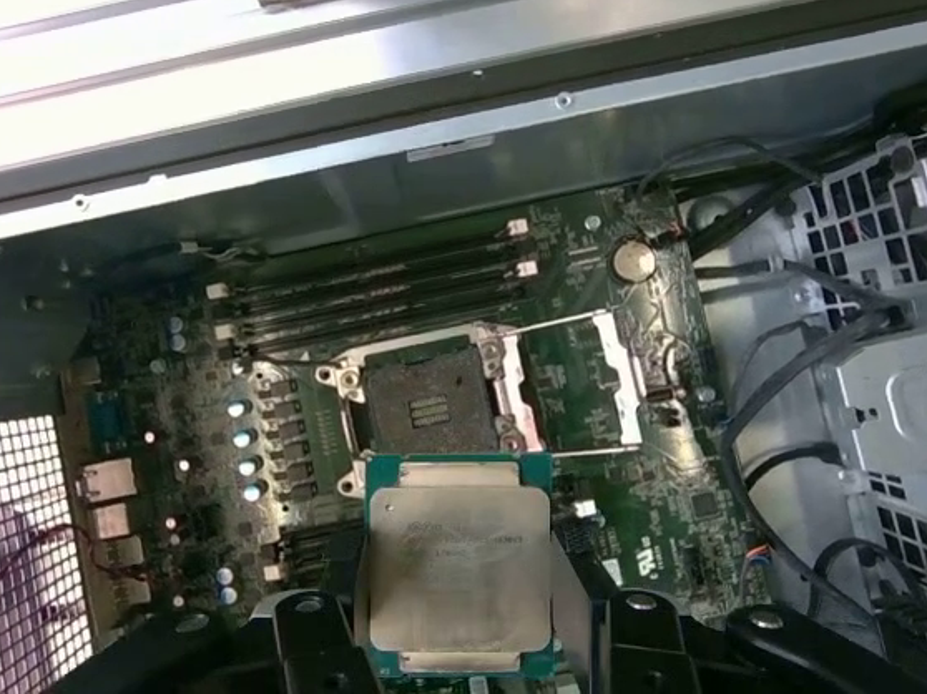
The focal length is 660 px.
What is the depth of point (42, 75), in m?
0.366
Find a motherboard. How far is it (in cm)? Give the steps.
Position in the image: (532, 327)
Endpoints: (84, 495), (719, 397)
Span in the image = sqrt((719 - 84)**2 + (495 - 397)**2) = 643 px
Real span ~ 30.2 cm
Distance = focal length * real span / span in the image = 660 * 30.2 / 643 = 31.0 cm
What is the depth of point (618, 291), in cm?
32.7
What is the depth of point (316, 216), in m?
0.287
